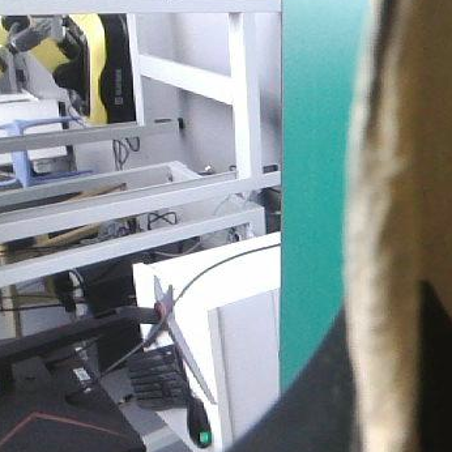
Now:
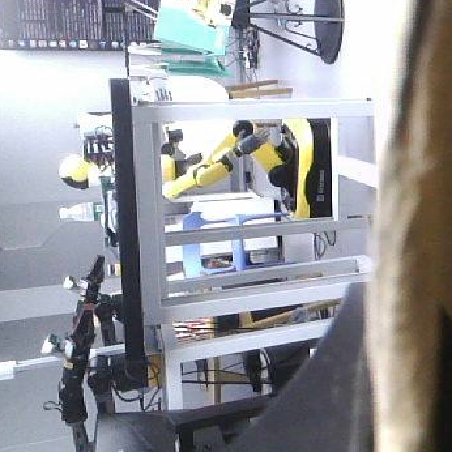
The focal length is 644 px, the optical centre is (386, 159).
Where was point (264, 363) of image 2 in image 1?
[76, 283]
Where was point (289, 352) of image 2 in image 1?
[103, 268]
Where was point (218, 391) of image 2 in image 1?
[18, 317]
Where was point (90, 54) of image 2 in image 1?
out of view
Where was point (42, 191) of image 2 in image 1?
out of view
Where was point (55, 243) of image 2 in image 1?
out of view
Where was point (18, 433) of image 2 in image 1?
out of view
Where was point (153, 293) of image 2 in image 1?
out of view
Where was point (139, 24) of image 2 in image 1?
out of view
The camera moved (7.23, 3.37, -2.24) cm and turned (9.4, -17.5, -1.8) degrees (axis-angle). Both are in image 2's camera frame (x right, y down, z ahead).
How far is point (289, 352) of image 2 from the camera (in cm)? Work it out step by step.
Same point in image 1: (103, 268)
Lens distortion: small
Corrected for the turn = (103, 268) rotated by (-9.4, 17.5, 1.8) degrees = (305, 362)
Shift in x = 305 - 289 = 16 px
Pixels from centre = 305 - 386 = -81 px
Depth = (focal length · move right - pixels from centre · move ahead) / shift = (644 · 7.23 - (-81) · (-2.24)) / 16 = (4656.12 - 181.44) / 16 = 4474.68 / 16 = 279.7 cm
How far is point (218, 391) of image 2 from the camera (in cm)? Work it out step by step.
Same point in image 1: (18, 317)
Lens distortion: too large to triangulate
Depth by eye ≈ 296.3 cm
